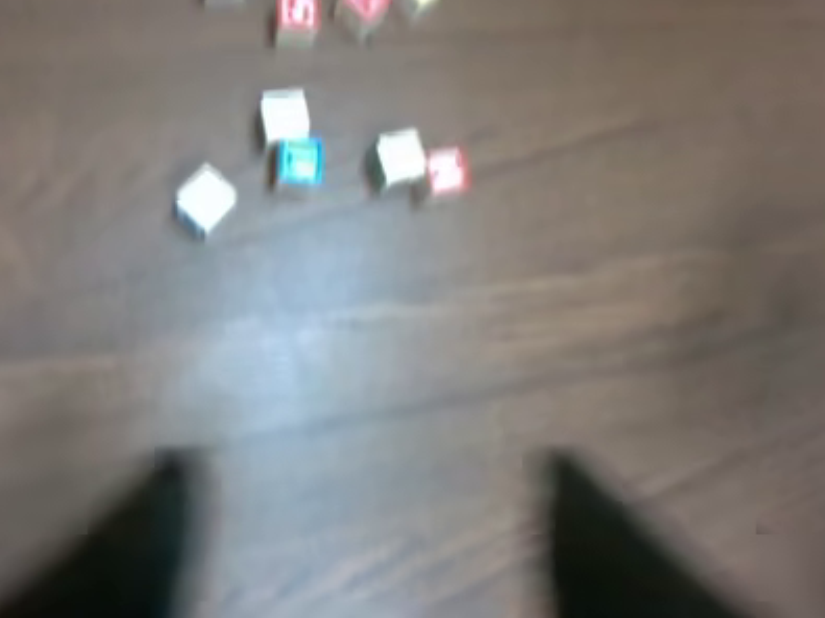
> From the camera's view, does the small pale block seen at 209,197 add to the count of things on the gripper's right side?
no
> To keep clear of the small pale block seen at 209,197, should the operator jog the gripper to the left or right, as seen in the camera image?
right
